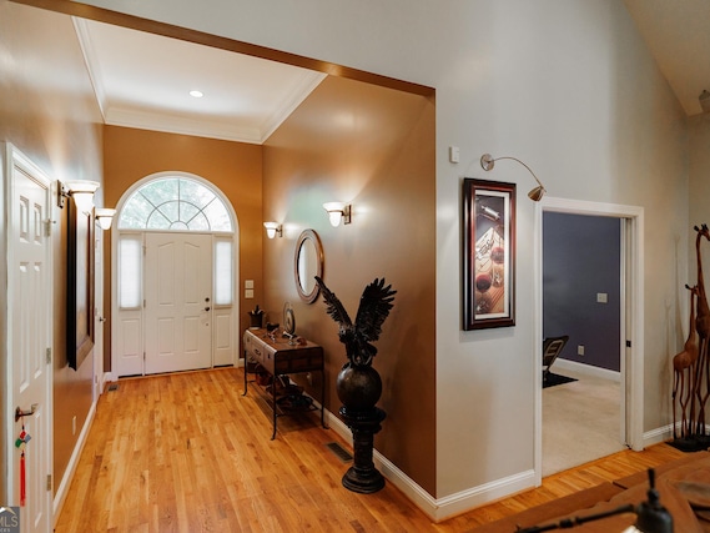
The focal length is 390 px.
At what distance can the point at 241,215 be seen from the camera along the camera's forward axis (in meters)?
6.09

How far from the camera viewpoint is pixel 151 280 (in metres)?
5.54

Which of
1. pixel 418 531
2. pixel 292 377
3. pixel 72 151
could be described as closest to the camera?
pixel 418 531

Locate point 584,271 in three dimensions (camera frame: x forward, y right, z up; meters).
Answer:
(5.88, 3.35, -0.07)

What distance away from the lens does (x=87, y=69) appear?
371 cm

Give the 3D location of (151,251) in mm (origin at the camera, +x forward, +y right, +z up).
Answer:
(5537, -2937, 216)

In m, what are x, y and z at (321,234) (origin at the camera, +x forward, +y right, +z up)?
(4.12, -0.36, 0.34)

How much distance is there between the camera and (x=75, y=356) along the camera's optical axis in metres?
2.74

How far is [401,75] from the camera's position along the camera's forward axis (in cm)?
234

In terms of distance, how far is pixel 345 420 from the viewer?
279 centimetres

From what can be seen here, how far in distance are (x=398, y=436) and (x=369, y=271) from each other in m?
1.26

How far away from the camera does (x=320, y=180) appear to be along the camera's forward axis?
4.16 meters

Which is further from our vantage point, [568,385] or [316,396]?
[568,385]

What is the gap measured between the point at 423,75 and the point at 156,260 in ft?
15.4

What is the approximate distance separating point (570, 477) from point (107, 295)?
18.4 feet

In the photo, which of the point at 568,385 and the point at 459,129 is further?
the point at 568,385

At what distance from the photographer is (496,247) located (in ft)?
8.92

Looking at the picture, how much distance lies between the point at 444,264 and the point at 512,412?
47.8 inches

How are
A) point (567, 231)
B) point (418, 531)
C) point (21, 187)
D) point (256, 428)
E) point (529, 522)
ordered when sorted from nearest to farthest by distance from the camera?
point (529, 522) < point (21, 187) < point (418, 531) < point (256, 428) < point (567, 231)

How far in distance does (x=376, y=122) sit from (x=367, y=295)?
141 centimetres

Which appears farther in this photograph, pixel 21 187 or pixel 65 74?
pixel 65 74

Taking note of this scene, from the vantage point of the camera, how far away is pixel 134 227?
5.45 metres

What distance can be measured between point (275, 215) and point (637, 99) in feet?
14.0
